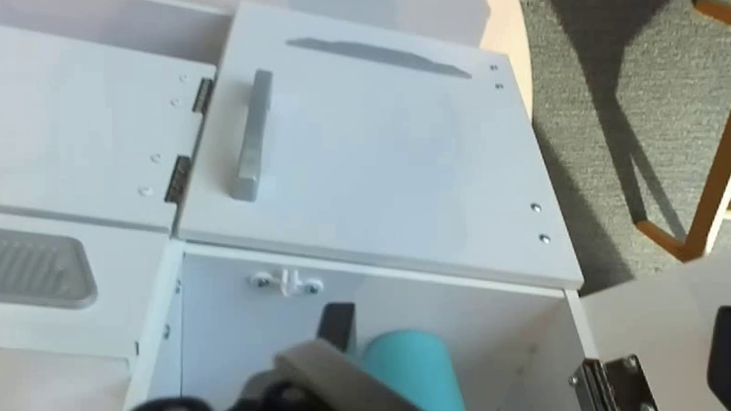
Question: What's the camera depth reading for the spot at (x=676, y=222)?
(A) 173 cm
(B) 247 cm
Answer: (A) 173 cm

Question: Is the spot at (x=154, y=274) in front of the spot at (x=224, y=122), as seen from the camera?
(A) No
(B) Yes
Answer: (B) Yes

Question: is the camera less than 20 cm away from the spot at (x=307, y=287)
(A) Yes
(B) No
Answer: (B) No

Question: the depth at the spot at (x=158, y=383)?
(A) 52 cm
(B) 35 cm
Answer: (B) 35 cm

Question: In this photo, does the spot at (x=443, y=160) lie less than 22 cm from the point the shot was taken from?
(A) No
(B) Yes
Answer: (A) No

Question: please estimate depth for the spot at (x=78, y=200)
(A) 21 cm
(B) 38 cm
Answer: (B) 38 cm

